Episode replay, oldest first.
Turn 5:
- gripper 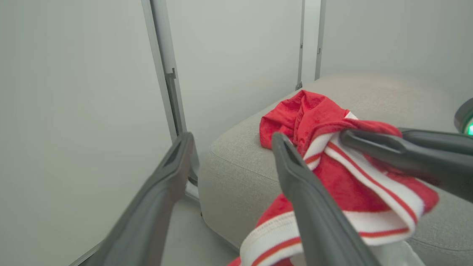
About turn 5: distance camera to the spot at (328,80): 89.7 cm
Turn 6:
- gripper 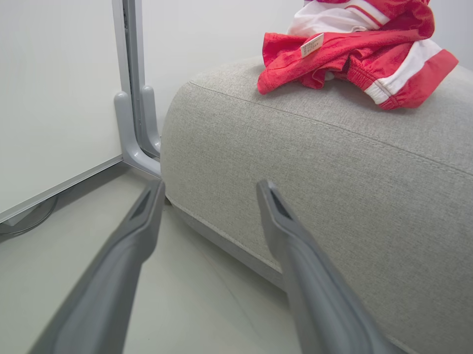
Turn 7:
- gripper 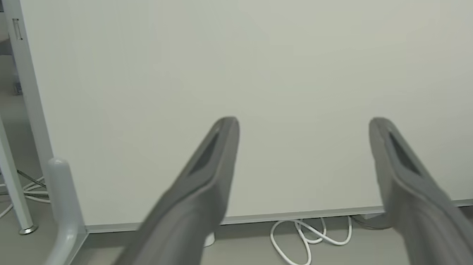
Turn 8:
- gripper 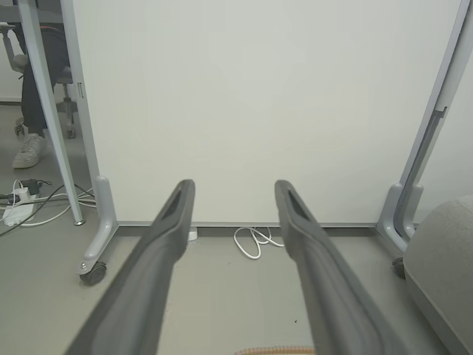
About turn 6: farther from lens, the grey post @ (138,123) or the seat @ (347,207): The grey post
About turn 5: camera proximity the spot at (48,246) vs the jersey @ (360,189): The jersey @ (360,189)
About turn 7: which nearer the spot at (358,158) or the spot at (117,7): The spot at (117,7)
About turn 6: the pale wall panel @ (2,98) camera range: 34.4 cm
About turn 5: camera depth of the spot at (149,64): 59.4 cm
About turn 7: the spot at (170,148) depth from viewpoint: 74.4 cm
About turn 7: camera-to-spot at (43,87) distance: 70.1 cm
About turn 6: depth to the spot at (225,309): 42.6 cm
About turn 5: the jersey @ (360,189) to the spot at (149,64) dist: 62.9 cm
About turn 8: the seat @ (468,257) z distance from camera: 45.3 cm
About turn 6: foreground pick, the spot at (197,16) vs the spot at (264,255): The spot at (264,255)
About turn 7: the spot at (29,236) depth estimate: 95.0 cm
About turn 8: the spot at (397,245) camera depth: 78.3 cm
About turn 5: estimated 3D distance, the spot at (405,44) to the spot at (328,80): 49.3 cm
